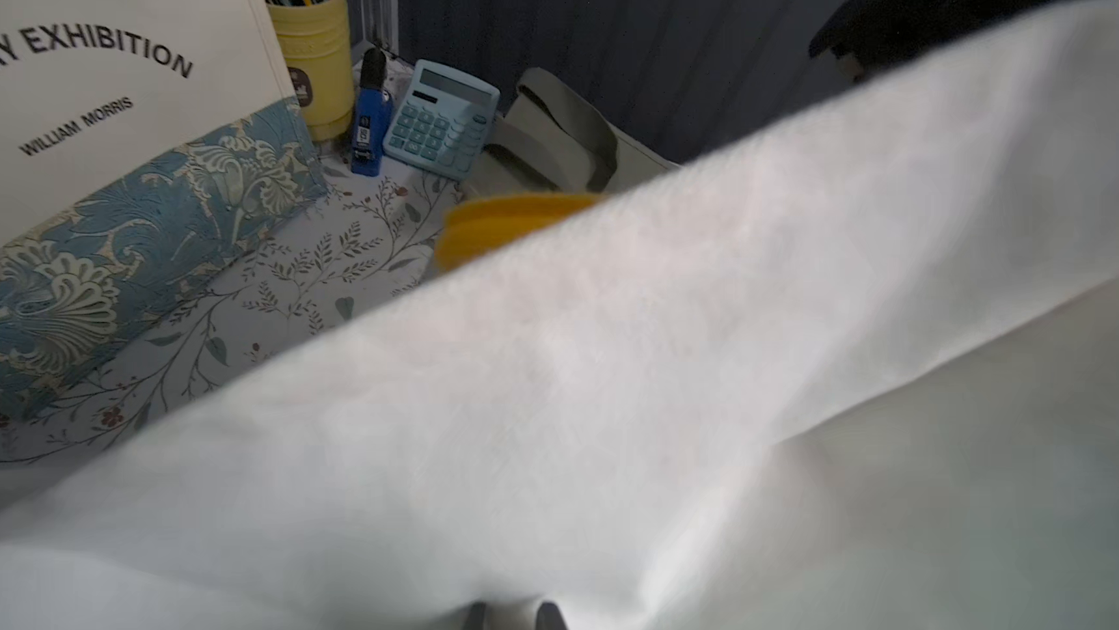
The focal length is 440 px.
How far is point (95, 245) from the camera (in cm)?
35.7
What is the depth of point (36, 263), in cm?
32.8
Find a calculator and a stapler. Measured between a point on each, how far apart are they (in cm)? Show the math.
Calculator: pixel (438, 119), depth ≈ 57.5 cm
Stapler: pixel (371, 122), depth ≈ 52.3 cm
Gap in the image plane ≈ 7.8 cm
Depth gap = 57.5 - 52.3 = 5.2 cm
Distance = sqrt(gap in the image plane^2 + depth gap^2) = sqrt(7.8^2 + 5.2^2) = 9.4 cm
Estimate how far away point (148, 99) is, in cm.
35.1
